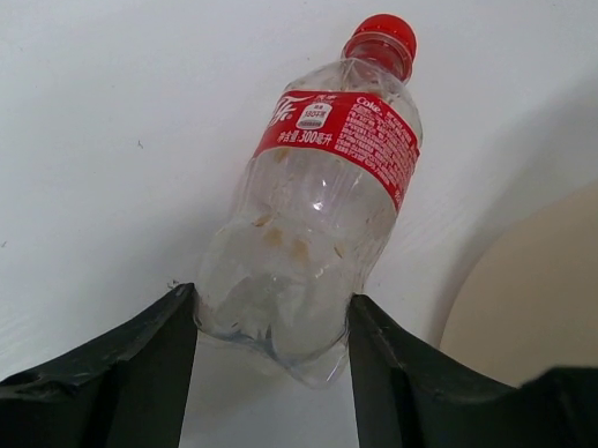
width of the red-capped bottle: 0.054 meters.
